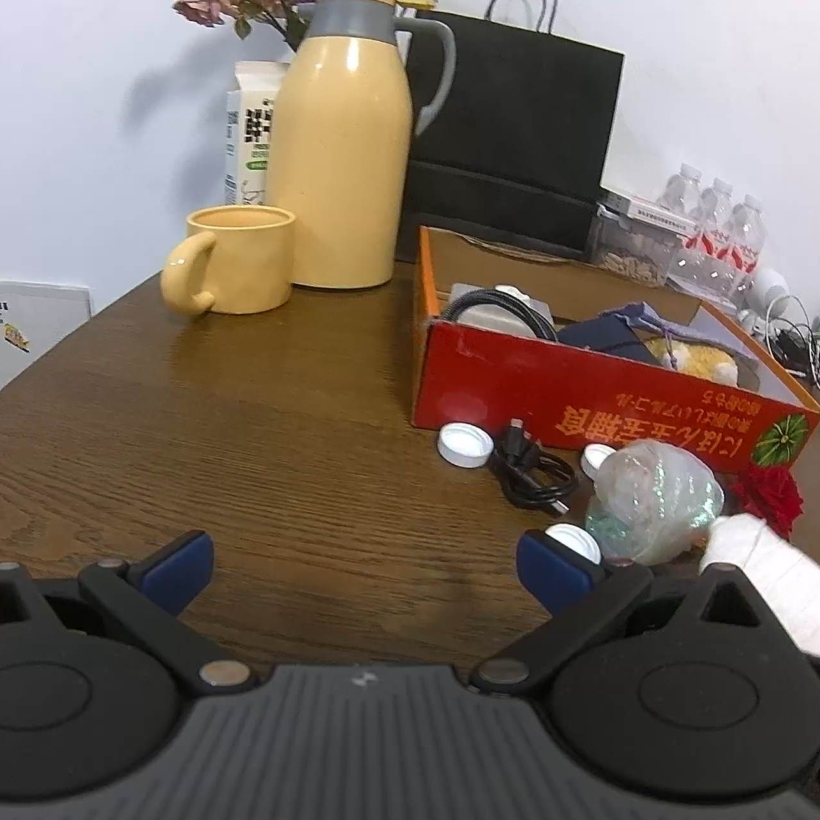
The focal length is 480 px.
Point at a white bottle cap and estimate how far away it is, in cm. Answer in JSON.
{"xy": [462, 443], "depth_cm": 25.6}
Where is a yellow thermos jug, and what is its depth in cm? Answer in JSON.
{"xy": [342, 110], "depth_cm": 35.1}
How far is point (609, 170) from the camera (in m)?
0.541
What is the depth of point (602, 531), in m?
0.202
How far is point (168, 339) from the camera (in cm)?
33.9
